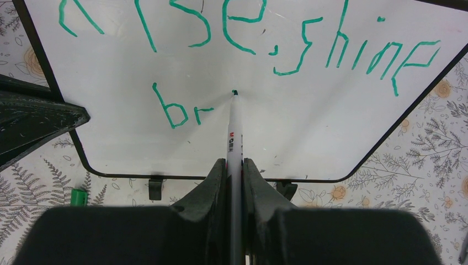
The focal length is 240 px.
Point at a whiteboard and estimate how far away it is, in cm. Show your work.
Location: (329, 63)
Endpoints: (60, 89), (424, 89)
Span in the image = 424 - 60 = 364 px
Physical span ~ 28.9 cm
Depth = focal length * physical span / span in the image = 240 * 28.9 / 364 = 19.1 cm
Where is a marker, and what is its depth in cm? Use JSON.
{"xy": [236, 151], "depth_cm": 13.6}
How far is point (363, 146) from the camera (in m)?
0.252
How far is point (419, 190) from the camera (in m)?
0.350
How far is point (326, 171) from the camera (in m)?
0.281
